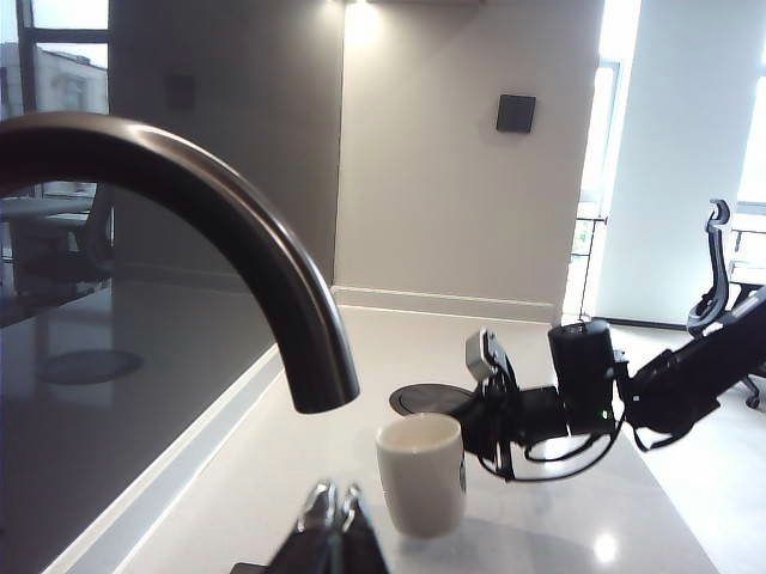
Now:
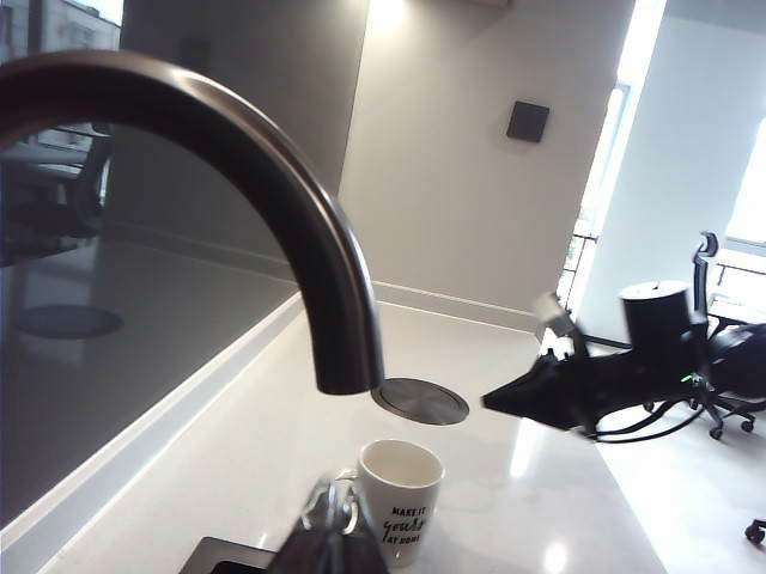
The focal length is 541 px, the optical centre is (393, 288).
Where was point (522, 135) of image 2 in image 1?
[511, 128]
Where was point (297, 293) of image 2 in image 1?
hidden
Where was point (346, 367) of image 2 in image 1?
[320, 387]
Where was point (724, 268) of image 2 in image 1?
[740, 233]
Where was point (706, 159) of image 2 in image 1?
[706, 126]
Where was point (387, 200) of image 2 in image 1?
[386, 208]
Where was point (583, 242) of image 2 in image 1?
[593, 224]
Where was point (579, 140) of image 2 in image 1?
[570, 125]
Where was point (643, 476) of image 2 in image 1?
[680, 453]
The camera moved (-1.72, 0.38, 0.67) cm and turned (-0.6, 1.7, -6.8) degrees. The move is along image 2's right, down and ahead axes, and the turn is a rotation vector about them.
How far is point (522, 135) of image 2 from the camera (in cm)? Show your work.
In image 1: (511, 128)
Lens distortion: small
With the camera's turn undone = (511, 128) rotated by (0.6, -1.7, 6.8) degrees = (513, 137)
Disparity in x = 513 − 522 = -9 px, too small to triangulate
Depth ≈ 129.9 cm
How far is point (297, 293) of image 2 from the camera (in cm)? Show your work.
In image 1: hidden, so can't triangulate
Depth ≈ 120.1 cm
